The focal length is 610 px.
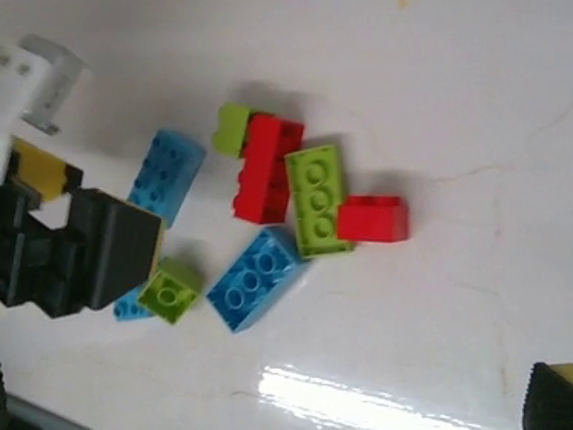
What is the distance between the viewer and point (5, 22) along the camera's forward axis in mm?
512

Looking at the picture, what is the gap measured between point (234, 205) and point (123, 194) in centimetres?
12.4

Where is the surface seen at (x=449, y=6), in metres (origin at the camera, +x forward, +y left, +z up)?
(0.331, -0.090, 0.115)

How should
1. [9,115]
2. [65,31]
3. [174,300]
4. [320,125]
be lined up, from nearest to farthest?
[9,115] → [320,125] → [174,300] → [65,31]

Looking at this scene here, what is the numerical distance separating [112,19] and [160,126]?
99mm

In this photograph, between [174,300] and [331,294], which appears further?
[174,300]

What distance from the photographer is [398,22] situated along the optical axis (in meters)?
0.345

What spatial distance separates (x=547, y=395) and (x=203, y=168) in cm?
33.9

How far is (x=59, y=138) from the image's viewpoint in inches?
18.93

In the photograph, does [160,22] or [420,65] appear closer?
[420,65]

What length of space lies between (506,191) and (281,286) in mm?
140

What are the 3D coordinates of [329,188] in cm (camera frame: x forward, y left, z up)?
(35.9, -2.5, 1.6)

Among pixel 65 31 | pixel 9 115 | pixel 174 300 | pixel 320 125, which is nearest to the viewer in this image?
pixel 9 115

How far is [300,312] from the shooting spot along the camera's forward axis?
0.380 m

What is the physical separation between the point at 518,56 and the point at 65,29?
349mm

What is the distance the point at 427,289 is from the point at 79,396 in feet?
0.964

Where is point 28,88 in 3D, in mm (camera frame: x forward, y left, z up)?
(284, 126, 62)

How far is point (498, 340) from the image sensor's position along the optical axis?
1.068 ft

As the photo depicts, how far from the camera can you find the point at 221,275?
38.0 cm

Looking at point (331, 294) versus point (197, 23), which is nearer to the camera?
point (331, 294)

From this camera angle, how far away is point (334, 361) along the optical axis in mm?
371

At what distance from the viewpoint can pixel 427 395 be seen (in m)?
0.344

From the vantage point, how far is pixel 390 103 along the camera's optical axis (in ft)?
1.143
